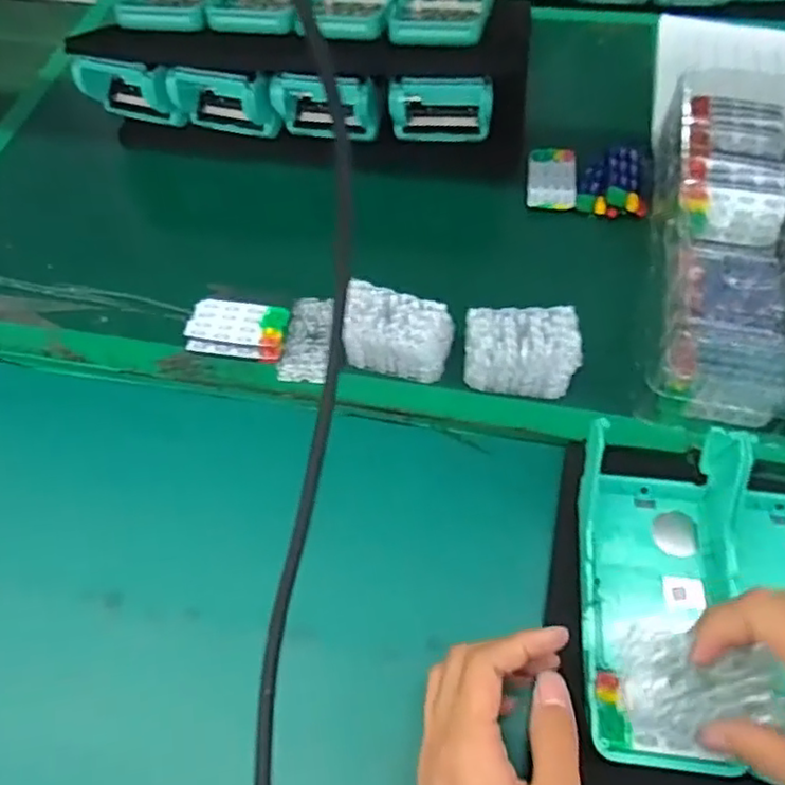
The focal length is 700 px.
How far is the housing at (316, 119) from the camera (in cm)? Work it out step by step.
Endpoints: (270, 101), (381, 109)
True size ≈ 9.1 cm
Apparent size = √((381 − 270)² + (109 − 101)²) = 111 px
Distance = focal length × true size / apparent size = 700 × 9.1 / 111 = 57.4 cm
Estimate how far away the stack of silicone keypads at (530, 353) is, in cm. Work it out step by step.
Endpoints: (464, 353), (582, 353)
True size ≈ 7.6 cm
Apparent size = 582 − 464 = 118 px
Distance = focal length × true size / apparent size = 700 × 7.6 / 118 = 45.1 cm
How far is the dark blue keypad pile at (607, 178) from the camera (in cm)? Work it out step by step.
Endpoints: (612, 147), (611, 219)
True size ≈ 5.7 cm
Apparent size = √((612 − 611)² + (219 − 147)²) = 72 px
Distance = focal length × true size / apparent size = 700 × 5.7 / 72 = 55.4 cm
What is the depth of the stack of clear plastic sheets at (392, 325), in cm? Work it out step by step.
Endpoints: (344, 318), (452, 343)
True size ≈ 7.3 cm
Apparent size = √((452 − 344)² + (343 − 318)²) = 111 px
Distance = focal length × true size / apparent size = 700 × 7.3 / 111 = 46.0 cm
